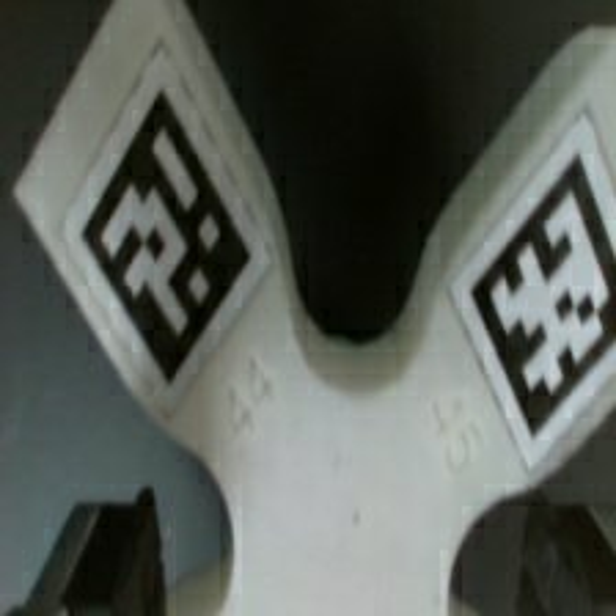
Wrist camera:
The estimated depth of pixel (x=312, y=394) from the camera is 7 cm.
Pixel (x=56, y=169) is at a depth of 6 cm.
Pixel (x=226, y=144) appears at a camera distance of 7 cm.
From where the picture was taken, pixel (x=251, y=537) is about 8 cm away.
